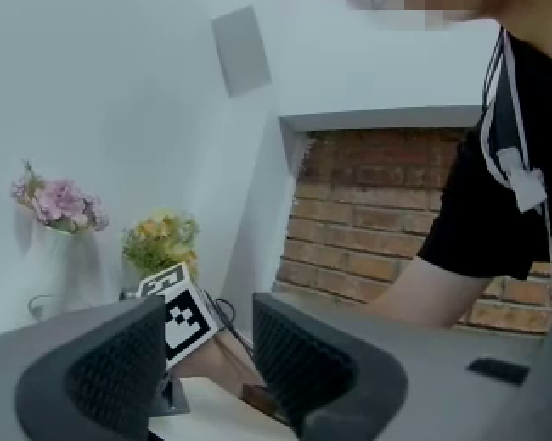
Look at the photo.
depth check: the spot at pixel (112,146) vs the spot at pixel (39,277), which is farther spot at pixel (112,146)
depth check: the spot at pixel (22,233) vs the spot at pixel (277,367), which is farther spot at pixel (22,233)
depth check: the spot at pixel (194,94) vs the spot at pixel (304,39), which is farther spot at pixel (304,39)
Compute the norm of the vector from the spot at pixel (41,128) to the spot at pixel (112,146). Measure in cm. 14.0
Report the depth value at the spot at pixel (41,128). Measure in cm. 27.2
